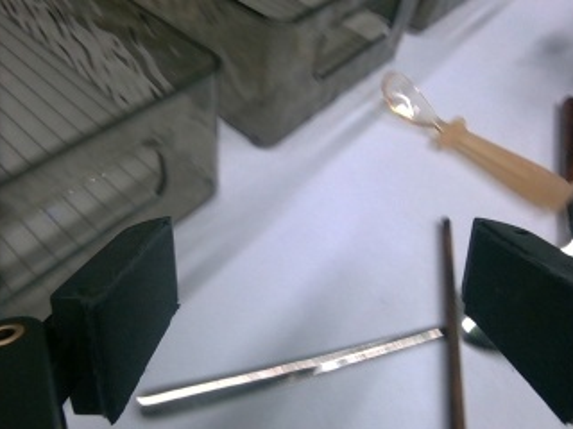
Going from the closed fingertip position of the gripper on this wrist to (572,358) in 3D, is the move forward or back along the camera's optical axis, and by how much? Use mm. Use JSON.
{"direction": "back", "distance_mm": 45}

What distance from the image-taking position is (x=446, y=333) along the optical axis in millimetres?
176

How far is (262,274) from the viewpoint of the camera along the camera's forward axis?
0.598ft

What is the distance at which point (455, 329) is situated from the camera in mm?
176

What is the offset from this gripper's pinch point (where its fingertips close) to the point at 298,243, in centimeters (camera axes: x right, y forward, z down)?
(-0.3, 8.1, 0.7)

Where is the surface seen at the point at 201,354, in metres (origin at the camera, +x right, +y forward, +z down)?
(-0.035, 0.158, 0.057)

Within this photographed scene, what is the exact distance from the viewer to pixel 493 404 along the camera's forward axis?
0.531 ft

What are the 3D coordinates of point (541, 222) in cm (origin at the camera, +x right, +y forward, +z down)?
(14.6, 22.2, 0.5)

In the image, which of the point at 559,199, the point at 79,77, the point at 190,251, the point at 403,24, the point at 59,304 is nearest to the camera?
the point at 59,304

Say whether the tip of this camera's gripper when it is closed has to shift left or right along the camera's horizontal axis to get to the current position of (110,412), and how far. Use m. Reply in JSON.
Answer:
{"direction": "left", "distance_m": 0.041}

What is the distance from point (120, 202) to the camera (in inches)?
7.52

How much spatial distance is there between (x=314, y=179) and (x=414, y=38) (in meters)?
0.19

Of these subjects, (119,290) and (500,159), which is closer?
(119,290)

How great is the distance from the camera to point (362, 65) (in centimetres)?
25.6

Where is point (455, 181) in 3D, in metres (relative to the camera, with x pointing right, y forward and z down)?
(0.101, 0.232, -0.020)

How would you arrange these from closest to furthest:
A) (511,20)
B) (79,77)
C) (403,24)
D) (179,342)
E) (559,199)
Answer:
(179,342) < (559,199) < (79,77) < (403,24) < (511,20)

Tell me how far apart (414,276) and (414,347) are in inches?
1.41

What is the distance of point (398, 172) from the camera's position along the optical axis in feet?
0.76

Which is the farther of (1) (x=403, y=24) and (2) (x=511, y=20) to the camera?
(2) (x=511, y=20)

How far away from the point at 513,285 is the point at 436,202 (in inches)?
5.74

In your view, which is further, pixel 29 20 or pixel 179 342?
pixel 29 20

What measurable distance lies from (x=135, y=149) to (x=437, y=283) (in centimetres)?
15.0

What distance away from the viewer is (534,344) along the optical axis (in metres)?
0.08

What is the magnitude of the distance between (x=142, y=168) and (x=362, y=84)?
0.528ft

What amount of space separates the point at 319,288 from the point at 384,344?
0.04 m

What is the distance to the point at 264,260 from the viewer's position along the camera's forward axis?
0.19 meters

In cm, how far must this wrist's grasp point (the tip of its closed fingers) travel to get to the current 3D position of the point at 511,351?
5.4
